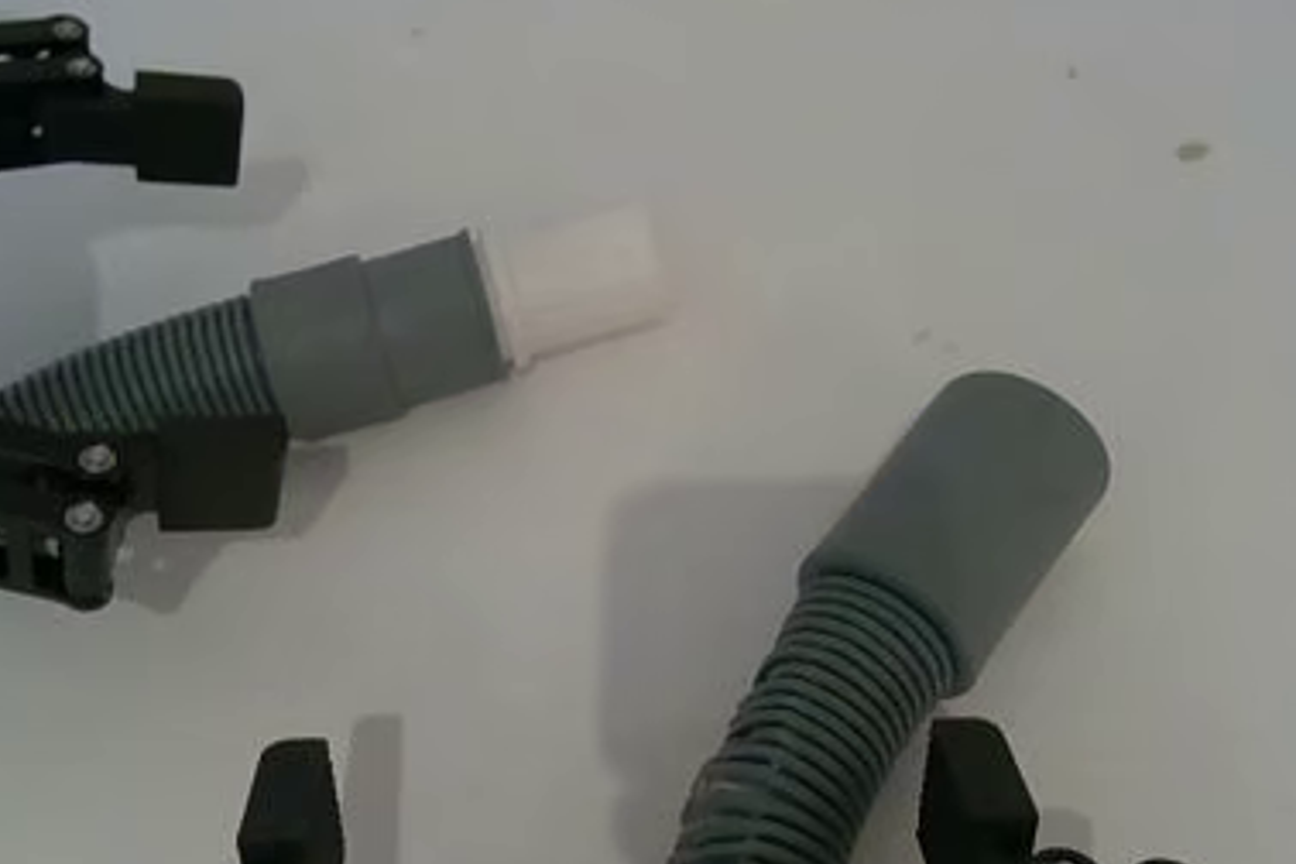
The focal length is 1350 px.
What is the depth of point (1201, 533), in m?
0.183
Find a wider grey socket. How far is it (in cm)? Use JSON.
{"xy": [975, 498], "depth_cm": 16.7}
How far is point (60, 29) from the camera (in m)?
0.202
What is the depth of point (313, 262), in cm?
23.6
